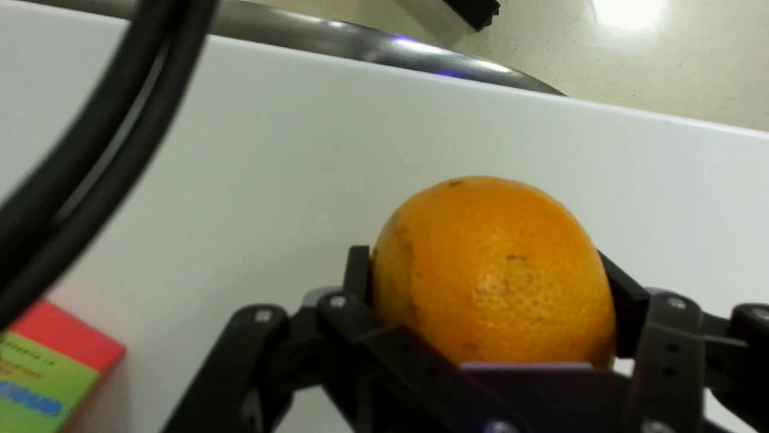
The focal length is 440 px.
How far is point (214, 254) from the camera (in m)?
0.219
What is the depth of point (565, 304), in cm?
11.8
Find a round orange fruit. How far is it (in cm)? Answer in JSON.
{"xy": [489, 281], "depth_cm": 11.8}
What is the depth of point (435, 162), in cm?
21.6
